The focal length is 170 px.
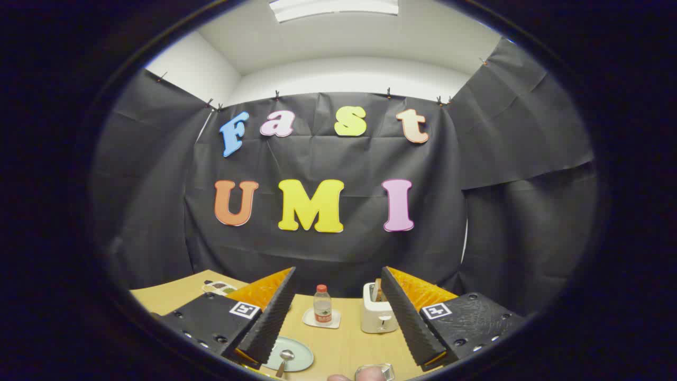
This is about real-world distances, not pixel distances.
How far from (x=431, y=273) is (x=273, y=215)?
921 mm

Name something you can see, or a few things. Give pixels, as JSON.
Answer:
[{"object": "bench", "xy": [344, 344]}, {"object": "plate", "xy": [299, 359]}]

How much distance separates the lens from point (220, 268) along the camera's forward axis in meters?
0.749

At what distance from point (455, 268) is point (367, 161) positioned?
2.816ft

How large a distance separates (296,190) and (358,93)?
2.854ft

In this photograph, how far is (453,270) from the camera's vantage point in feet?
2.317

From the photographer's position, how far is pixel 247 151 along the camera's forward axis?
2.991 feet

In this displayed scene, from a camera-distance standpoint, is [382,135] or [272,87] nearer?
[382,135]

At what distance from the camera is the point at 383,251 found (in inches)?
31.15

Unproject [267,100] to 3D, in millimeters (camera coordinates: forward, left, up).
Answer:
(996, 565, 800)

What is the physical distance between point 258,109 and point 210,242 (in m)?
1.096

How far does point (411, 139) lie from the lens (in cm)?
90.5

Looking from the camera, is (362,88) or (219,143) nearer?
(219,143)

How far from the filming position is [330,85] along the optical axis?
3.490 feet

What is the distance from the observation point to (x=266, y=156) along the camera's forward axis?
904 mm

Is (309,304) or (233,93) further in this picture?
(233,93)

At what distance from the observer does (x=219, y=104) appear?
0.973m

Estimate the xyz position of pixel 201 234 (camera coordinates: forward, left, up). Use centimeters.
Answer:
(77.9, 91.8, -30.2)
